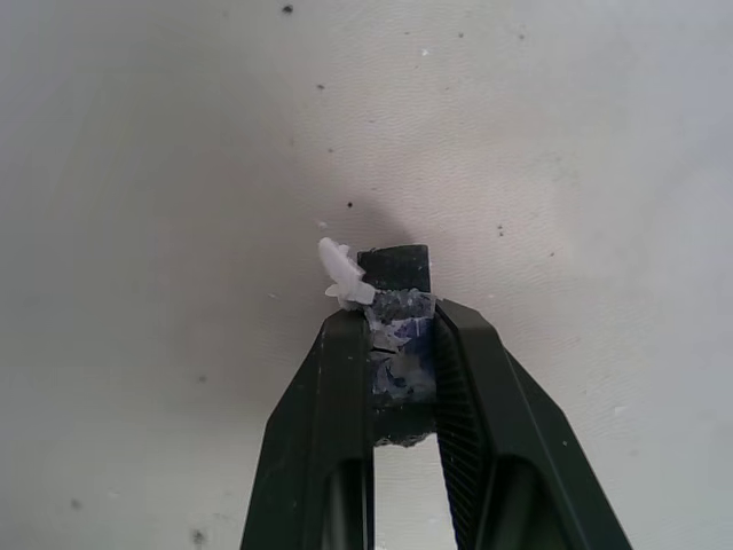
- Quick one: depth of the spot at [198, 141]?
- 9.4 cm.
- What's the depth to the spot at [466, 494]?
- 6.8 cm.
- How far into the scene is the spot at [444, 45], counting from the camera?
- 9.6 cm.
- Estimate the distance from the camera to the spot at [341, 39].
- 9.4 cm.
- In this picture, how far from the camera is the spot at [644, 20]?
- 10.1 cm.
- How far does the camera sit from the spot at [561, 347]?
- 11.0 cm.
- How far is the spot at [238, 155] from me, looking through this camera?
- 9.5 cm.
